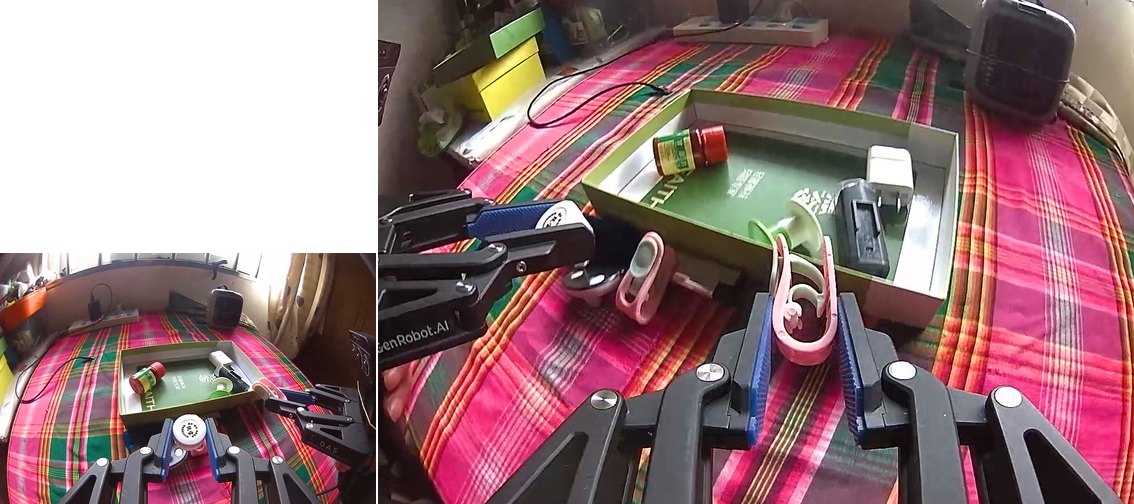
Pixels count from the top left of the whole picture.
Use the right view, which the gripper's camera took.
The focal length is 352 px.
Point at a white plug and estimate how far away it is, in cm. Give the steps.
Position in the image: (888, 171)
Opposite edges: (866, 179), (914, 179)
Apparent size = 914 - 866 = 48 px
True size ≈ 3.3 cm
Distance = focal length · true size / apparent size = 352 · 3.3 / 48 = 24.2 cm
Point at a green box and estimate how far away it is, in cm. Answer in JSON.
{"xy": [951, 200], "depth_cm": 20.9}
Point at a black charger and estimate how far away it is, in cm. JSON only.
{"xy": [862, 227], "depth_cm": 20.1}
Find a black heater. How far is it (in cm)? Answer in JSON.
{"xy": [1023, 57], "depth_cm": 28.2}
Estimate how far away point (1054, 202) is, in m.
0.24
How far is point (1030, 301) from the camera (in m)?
0.18
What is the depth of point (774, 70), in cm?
39.9
